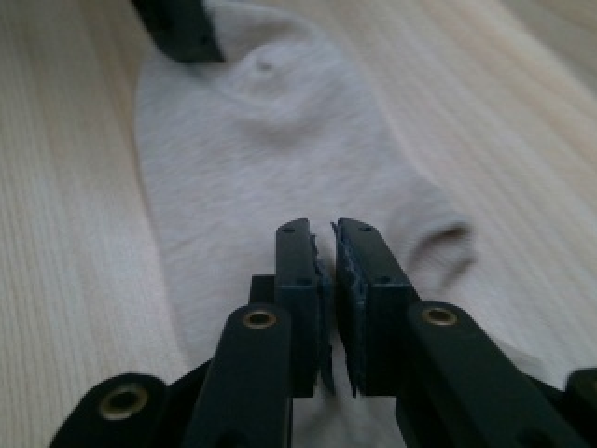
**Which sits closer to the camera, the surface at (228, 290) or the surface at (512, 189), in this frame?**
Should be the surface at (228, 290).

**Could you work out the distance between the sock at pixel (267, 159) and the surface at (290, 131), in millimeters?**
About 11 mm, straight-line.

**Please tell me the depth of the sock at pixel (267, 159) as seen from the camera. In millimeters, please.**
Depth: 132 mm.

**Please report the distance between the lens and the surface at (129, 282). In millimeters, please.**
The depth is 124 mm.

